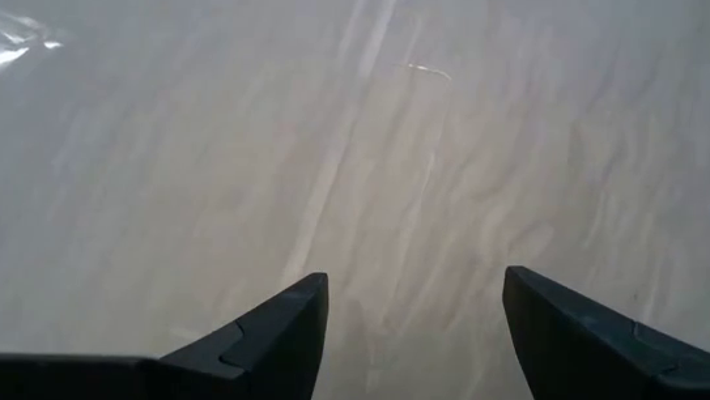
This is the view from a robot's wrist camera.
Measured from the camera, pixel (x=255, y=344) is 6.4 cm away.
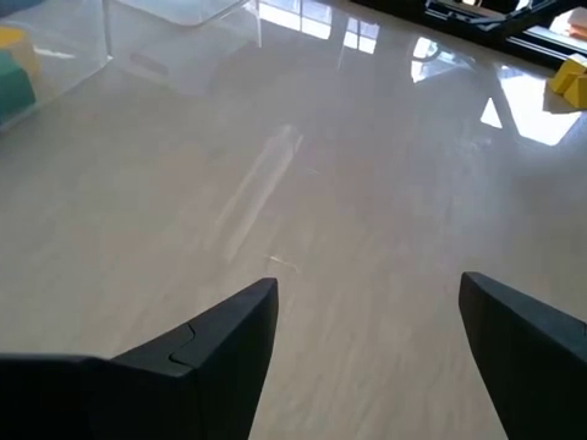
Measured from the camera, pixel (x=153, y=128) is 33.1 cm away.
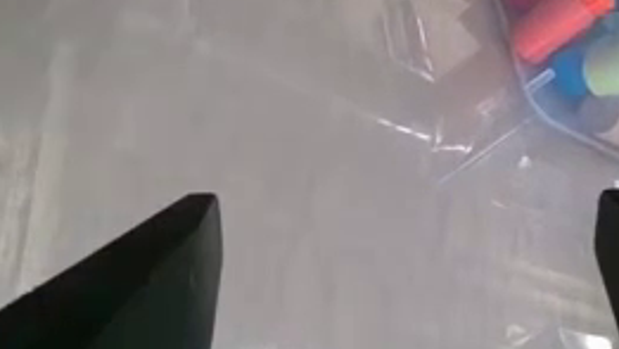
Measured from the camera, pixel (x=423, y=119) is 37.8 cm away.
